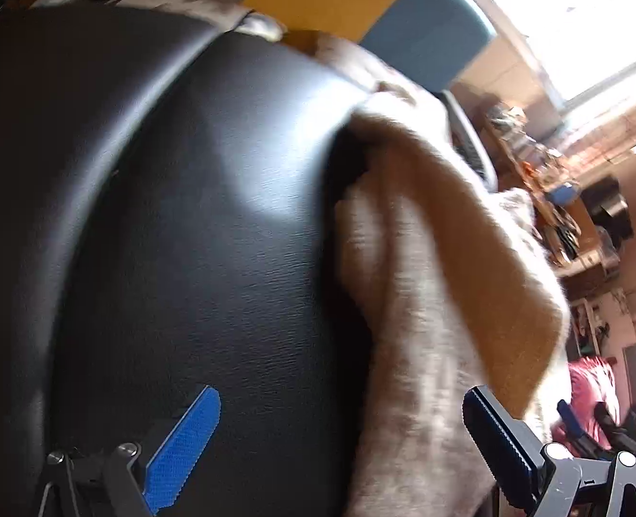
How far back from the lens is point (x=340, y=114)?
About 0.33 m.

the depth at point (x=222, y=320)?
Around 0.15 m.

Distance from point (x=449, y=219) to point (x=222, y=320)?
The distance is about 0.16 m.

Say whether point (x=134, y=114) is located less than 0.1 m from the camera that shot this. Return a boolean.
False

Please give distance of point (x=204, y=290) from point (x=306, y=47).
Approximately 0.86 m.

